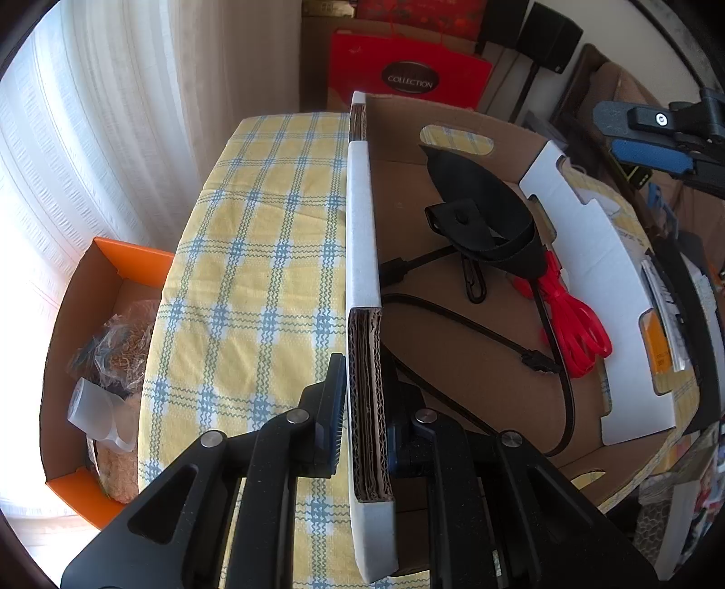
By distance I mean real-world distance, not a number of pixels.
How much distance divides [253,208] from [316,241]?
5.6 cm

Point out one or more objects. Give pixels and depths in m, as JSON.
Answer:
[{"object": "checked tablecloth", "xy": [254, 236], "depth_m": 0.169}]

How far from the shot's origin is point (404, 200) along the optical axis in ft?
0.636

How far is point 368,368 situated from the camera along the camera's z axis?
0.083 m

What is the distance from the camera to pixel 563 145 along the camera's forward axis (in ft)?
2.159

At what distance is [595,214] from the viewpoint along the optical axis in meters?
0.145

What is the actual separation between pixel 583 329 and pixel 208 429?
0.684 feet

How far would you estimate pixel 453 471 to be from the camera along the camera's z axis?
56 millimetres

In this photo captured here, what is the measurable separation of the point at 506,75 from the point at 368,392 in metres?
1.116

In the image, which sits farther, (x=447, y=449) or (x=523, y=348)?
(x=523, y=348)

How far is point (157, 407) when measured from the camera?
111mm

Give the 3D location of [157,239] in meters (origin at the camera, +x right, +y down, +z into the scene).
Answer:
(-0.299, -0.077, 0.330)

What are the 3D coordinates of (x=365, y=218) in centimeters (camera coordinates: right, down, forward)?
(0.2, -2.6, 9.8)

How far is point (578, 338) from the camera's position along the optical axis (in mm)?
124

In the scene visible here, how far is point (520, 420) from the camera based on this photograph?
124 millimetres

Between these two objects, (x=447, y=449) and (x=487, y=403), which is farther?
(x=487, y=403)

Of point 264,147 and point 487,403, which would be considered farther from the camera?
point 264,147

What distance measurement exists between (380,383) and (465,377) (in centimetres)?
7.4
